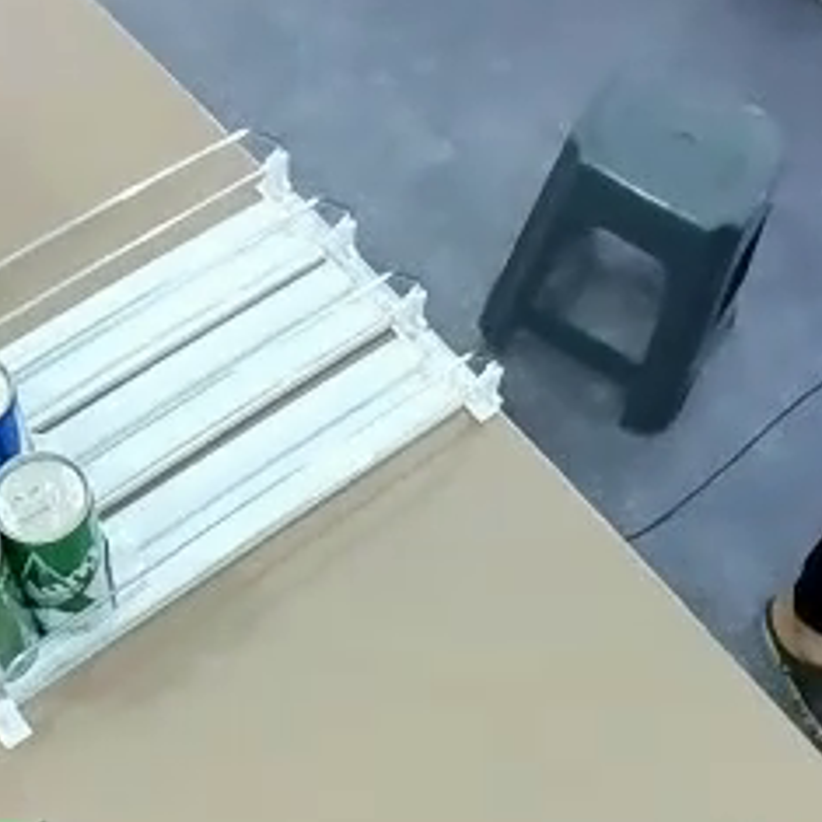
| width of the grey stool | 29.7 cm. |
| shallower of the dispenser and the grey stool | The dispenser. |
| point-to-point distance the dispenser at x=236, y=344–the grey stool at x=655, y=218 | 89.7 cm. |
